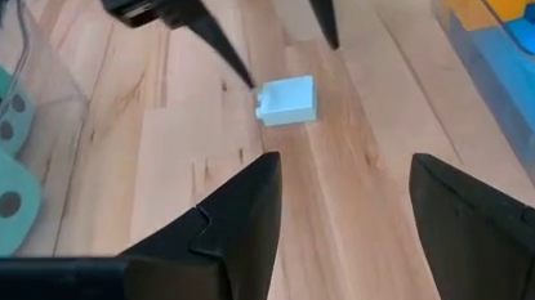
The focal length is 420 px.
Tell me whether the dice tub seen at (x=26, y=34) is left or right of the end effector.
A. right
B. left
B. left
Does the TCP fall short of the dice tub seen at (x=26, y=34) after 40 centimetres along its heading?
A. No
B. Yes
A. No
